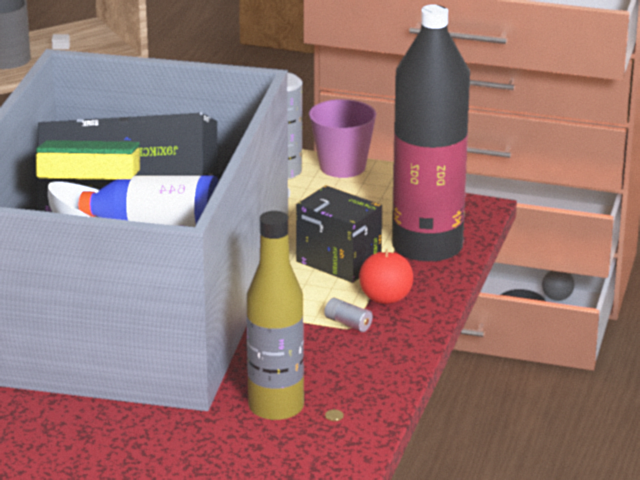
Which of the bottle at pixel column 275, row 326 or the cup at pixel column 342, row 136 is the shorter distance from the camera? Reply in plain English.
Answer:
Of the bottle at pixel column 275, row 326 and the cup at pixel column 342, row 136, nearest the camera position is the bottle.
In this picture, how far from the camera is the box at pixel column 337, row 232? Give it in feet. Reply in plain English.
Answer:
The depth of the box at pixel column 337, row 232 is 7.9 feet.
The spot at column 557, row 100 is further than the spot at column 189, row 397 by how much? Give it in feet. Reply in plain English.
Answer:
From the camera, the spot at column 557, row 100 is more distant than the spot at column 189, row 397 by 4.7 feet.
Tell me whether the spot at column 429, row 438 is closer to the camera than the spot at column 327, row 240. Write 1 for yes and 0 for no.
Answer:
0
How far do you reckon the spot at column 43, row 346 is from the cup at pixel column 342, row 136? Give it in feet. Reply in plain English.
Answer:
The spot at column 43, row 346 and the cup at pixel column 342, row 136 sit about 1.9 feet from each other.
